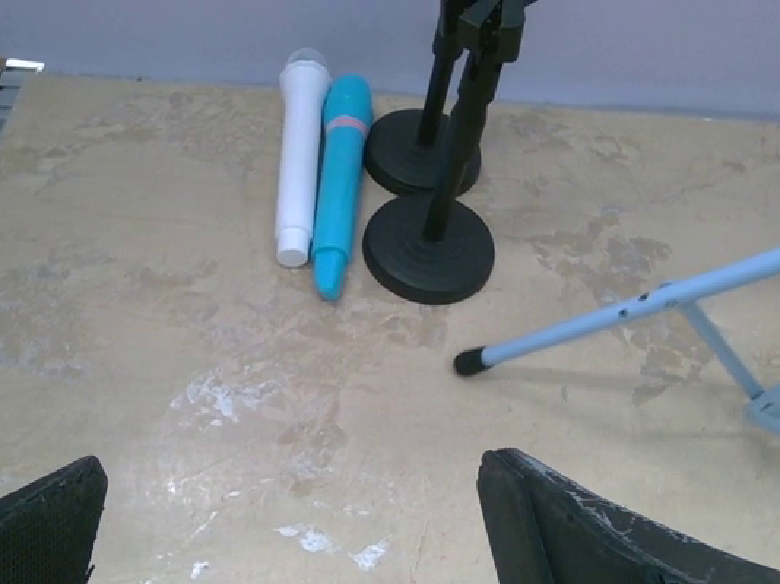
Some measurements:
* **gripper approach distance the mic holder at [427, 247] (inches):** 12.8
* **the mic holder at [427, 247] horizontal offset from tool tip (inches; positive means right):** 3.2
